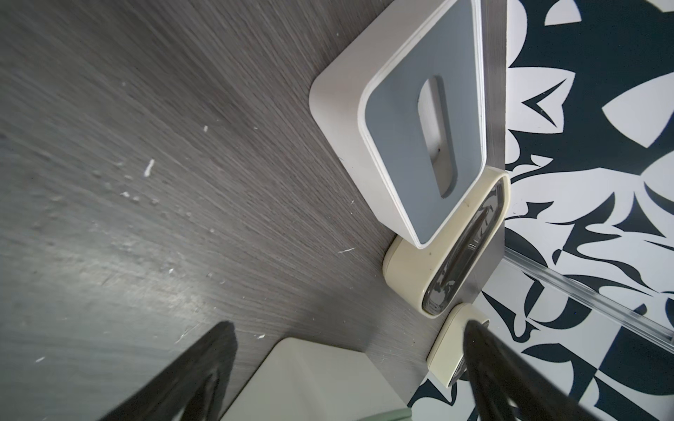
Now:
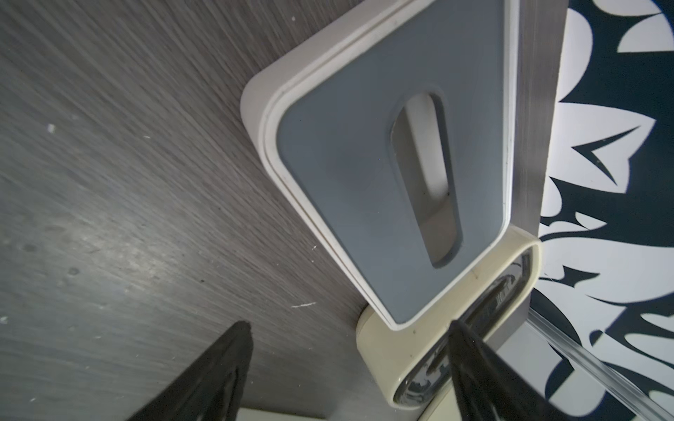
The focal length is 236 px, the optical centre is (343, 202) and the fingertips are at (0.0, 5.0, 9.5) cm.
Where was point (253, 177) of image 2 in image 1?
[315, 150]
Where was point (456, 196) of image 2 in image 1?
[452, 144]
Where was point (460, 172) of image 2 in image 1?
[453, 127]
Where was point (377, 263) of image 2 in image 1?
[411, 193]
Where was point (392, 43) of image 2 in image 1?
[416, 46]
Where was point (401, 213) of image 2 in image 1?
[422, 158]
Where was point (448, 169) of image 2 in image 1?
[444, 128]
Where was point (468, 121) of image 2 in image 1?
[457, 89]
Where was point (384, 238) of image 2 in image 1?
[414, 175]
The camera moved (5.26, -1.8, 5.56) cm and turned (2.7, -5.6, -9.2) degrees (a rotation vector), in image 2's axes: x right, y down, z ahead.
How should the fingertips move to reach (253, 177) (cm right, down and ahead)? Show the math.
In image 1: (315, 150)
Lens distortion: small
Corrected for the turn = (315, 150) rotated by (-2.7, 5.6, 9.2) degrees = (346, 160)
Disparity in x = 346 - 253 = 93 px
Pixels from centre = 346 - 343 = 3 px
Depth = (focal length × move right - pixels from centre × move ahead) / disparity = (236 × 5.26 - 3 × 5.56) / 93 = (1241.36 - 16.68) / 93 = 1224.68 / 93 = 13.2 cm
Right of the camera = (x - centre x) × depth / focal length = (253 - 343) × 13.2 / 236 = -5.0 cm
Down from the camera = (y - centre y) × depth / focal length = (177 - 202) × 13.2 / 236 = -1.4 cm
Offset = (right, down, depth) - fingertips = (-5.0, -1.4, 13.2) - (0.0, 5.0, 9.5) = (-5.0, -6.4, 3.7) cm
Between the fingers? no
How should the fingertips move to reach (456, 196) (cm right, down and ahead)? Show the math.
In image 1: (452, 144)
Lens distortion: small
Corrected for the turn = (452, 144) rotated by (-2.7, 5.6, 9.2) degrees = (488, 174)
Disparity in x = 488 - 456 = 32 px
Pixels from centre = 488 - 343 = 145 px
Depth = (focal length × move right - pixels from centre × move ahead) / disparity = (236 × 5.26 - 145 × 5.56) / 32 = (1241.36 - 806.2) / 32 = 435.16 / 32 = 13.6 cm
Right of the camera = (x - centre x) × depth / focal length = (456 - 343) × 13.6 / 236 = 6.5 cm
Down from the camera = (y - centre y) × depth / focal length = (196 - 202) × 13.6 / 236 = -0.3 cm
Offset = (right, down, depth) - fingertips = (6.5, -0.3, 13.6) - (0.0, 5.0, 9.5) = (6.5, -5.3, 4.1) cm
Between the fingers? no
